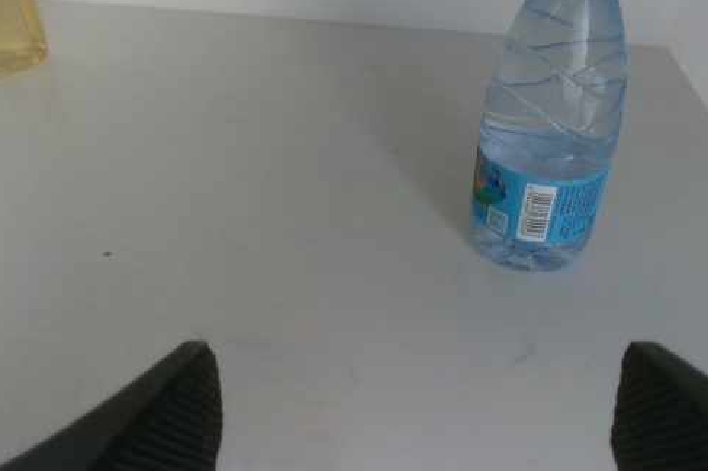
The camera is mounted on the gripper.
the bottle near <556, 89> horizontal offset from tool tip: Right by 6.5cm
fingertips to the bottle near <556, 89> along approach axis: 17.9cm
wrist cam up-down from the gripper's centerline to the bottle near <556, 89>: Up by 2.5cm
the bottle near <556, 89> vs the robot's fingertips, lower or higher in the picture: Higher
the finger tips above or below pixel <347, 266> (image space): Below
